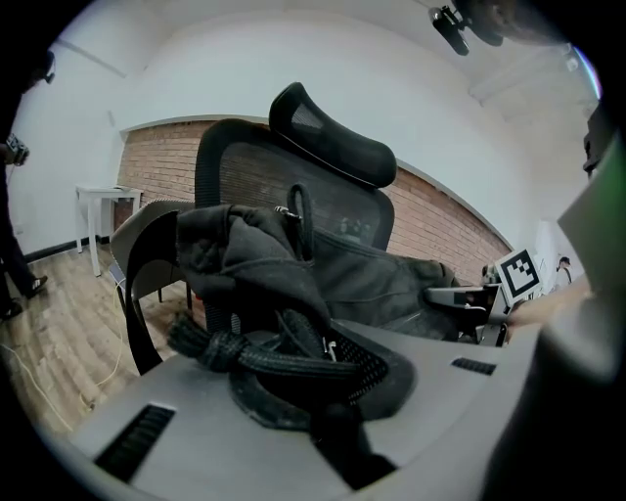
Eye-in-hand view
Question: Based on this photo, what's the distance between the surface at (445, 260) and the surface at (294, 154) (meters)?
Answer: 1.535 meters

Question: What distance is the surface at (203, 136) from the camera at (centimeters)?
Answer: 15.9 centimeters

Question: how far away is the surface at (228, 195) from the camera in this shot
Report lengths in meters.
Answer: 0.205 meters

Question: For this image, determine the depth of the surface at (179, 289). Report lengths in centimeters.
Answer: 98.1 centimeters

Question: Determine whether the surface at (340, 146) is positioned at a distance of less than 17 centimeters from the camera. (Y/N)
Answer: N

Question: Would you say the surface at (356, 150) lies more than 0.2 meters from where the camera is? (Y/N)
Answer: Y

